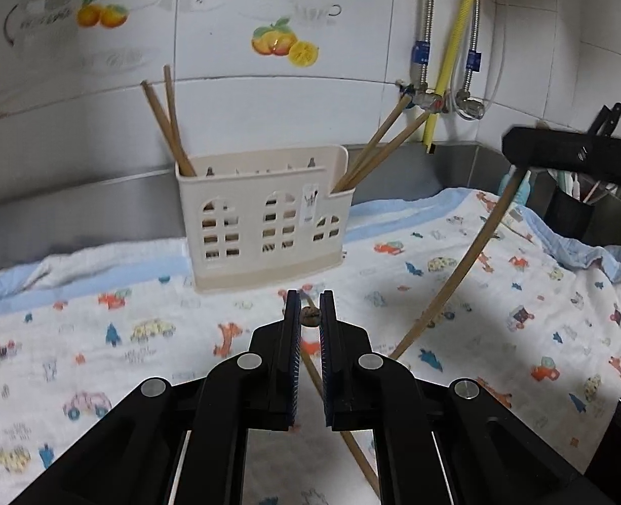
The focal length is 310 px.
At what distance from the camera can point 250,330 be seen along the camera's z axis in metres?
0.307

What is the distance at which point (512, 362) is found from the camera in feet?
0.914

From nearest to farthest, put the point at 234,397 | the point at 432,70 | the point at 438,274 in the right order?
the point at 234,397
the point at 438,274
the point at 432,70

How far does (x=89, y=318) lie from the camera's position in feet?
0.920

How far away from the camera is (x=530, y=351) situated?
287 mm

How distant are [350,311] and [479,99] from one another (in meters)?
0.581

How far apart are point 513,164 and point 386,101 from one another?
41.9cm

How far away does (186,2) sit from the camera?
25.5 centimetres

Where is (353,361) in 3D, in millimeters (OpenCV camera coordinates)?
(12, 31, 85)

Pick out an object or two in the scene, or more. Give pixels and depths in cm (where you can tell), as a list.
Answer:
- wooden chopstick [309, 316]
- cream slotted utensil holder [265, 222]: 31.6 cm
- yellow hose [460, 25]: 38.2 cm
- printed cloth [54, 380]

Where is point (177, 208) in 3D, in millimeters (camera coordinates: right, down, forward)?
(-172, -54, 373)

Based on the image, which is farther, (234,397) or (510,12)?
(510,12)

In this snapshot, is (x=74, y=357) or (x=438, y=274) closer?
(x=74, y=357)

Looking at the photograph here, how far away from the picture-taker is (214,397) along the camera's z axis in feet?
0.225

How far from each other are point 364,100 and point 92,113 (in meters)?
0.399

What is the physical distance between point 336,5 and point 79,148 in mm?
396

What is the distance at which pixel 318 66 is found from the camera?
385mm

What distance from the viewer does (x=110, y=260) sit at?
0.336 metres
